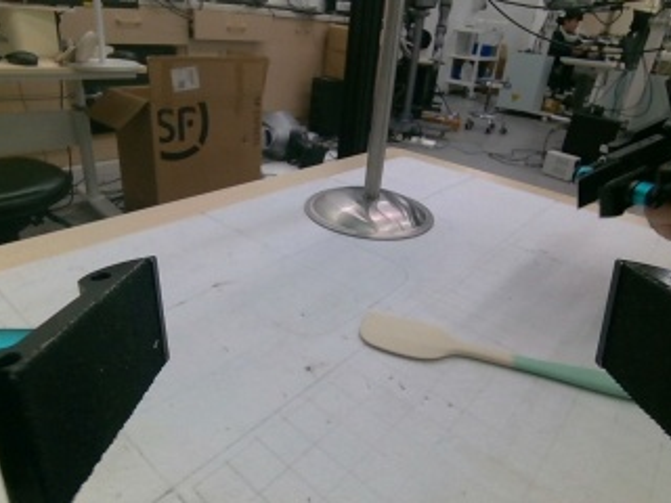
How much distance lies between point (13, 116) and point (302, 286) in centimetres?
183.6

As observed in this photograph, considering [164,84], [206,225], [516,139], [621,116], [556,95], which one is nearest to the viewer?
[206,225]

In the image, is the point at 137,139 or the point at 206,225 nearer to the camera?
the point at 206,225

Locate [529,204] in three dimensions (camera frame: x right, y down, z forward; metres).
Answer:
(0.268, -0.065, 0.627)

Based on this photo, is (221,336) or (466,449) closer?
(466,449)

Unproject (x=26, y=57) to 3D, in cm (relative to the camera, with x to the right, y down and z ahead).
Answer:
(-88.8, -55.8, 129.8)

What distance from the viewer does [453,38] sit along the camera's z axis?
417.1 cm

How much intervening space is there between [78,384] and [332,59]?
3.557m

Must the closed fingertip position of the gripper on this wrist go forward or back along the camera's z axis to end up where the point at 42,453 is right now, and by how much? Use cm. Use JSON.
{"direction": "back", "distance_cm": 5.9}

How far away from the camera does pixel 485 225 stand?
542 mm

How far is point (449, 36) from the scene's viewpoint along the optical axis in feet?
13.684

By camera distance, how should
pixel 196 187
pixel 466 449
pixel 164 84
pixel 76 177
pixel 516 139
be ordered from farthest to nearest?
pixel 516 139, pixel 76 177, pixel 196 187, pixel 164 84, pixel 466 449

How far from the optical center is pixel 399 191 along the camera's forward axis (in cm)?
62.2

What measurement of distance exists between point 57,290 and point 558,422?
0.360 metres

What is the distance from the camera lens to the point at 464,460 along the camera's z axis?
24.0cm

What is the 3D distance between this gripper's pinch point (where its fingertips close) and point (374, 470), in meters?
0.157

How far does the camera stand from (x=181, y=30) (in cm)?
242.3

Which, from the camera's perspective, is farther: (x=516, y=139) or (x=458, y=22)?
(x=458, y=22)

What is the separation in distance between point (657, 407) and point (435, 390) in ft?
0.707

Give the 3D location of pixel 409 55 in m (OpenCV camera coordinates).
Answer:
(0.567, -1.493, 3.456)

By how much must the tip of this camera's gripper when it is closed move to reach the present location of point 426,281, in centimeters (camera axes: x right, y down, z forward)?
(7.2, 2.0, 29.5)

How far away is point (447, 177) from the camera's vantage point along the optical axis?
2.320 feet

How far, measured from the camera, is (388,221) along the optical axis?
507mm

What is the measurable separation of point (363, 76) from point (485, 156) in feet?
4.986

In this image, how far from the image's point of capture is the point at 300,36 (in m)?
3.092

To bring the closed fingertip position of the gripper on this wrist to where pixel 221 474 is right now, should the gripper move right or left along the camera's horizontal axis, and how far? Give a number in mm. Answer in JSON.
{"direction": "left", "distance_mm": 65}

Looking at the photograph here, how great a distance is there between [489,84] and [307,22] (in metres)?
1.898
